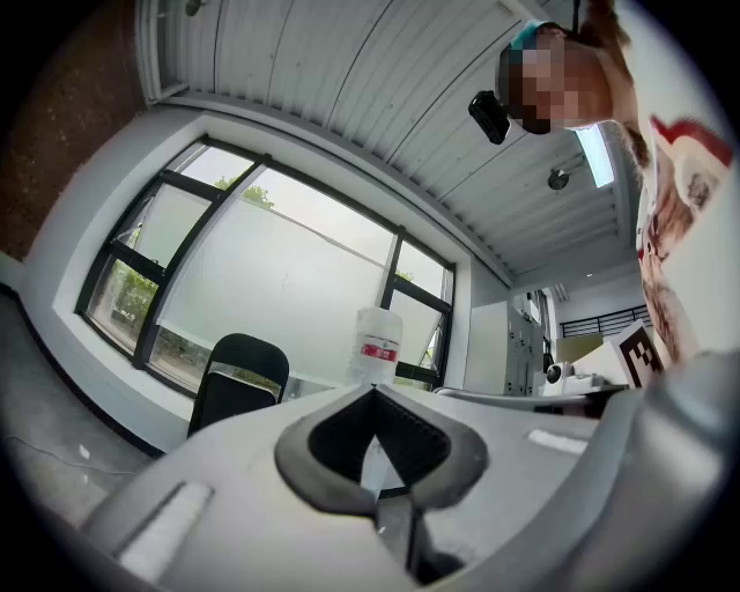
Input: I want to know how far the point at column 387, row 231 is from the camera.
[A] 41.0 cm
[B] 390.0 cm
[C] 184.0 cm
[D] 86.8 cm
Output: C
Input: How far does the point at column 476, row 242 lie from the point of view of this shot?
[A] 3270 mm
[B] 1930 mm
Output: B
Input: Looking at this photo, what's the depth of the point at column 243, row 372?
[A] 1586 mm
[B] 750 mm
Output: B
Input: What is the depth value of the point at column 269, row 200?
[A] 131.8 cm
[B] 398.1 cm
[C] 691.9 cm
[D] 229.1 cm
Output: A
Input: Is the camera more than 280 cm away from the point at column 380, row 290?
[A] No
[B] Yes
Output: A
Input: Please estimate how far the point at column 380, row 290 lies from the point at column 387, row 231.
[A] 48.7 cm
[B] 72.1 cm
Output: B
